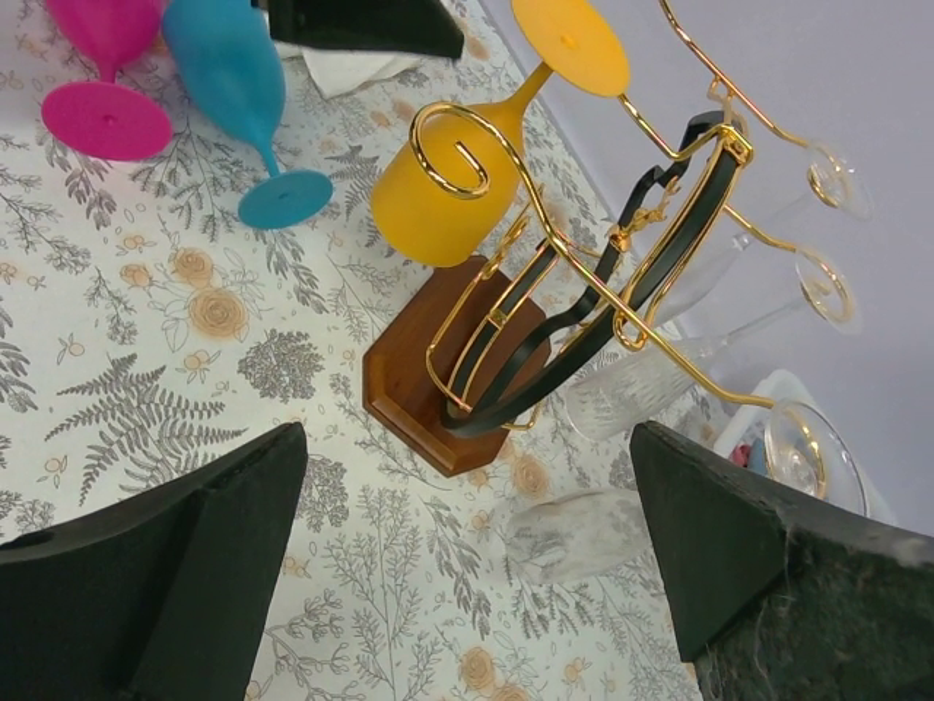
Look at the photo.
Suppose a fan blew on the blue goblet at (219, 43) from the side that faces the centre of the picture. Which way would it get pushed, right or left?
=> Left
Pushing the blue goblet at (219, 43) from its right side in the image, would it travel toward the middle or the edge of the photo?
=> The edge
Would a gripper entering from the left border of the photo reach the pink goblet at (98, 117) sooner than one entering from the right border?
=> Yes
